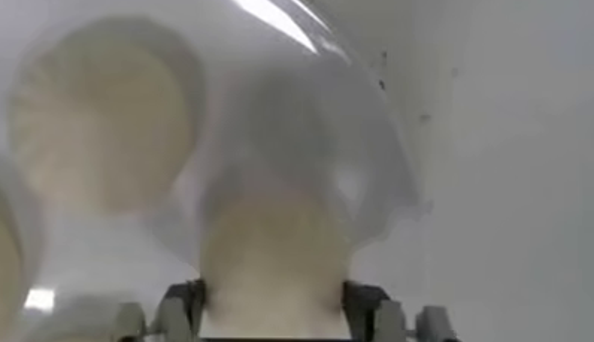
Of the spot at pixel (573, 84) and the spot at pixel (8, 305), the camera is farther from the spot at pixel (573, 84).
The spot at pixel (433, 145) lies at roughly 29 cm from the camera.
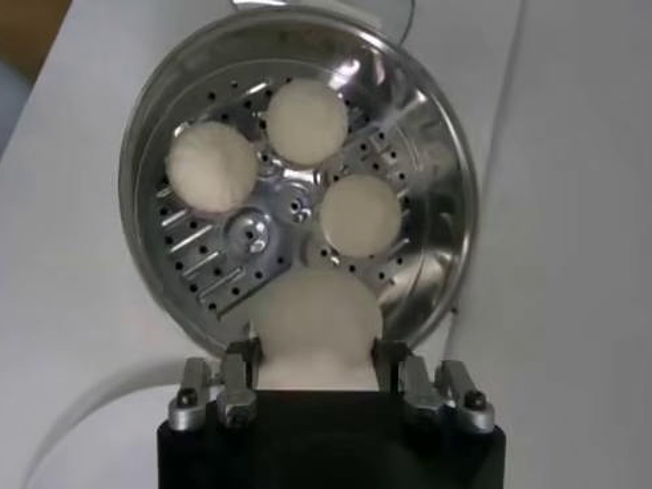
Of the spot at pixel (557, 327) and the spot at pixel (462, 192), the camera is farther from the spot at pixel (557, 327).
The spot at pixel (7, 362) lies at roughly 44 cm from the camera.
